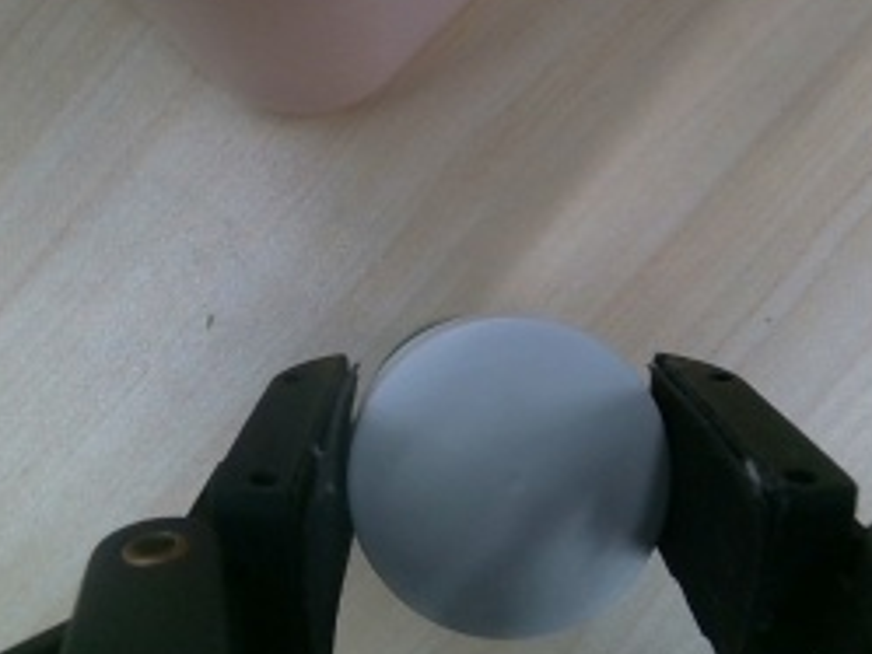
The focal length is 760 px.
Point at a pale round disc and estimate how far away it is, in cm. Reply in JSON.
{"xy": [506, 445], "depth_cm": 9.2}
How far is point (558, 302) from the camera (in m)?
0.148
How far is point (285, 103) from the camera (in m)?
0.140
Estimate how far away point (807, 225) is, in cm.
15.1
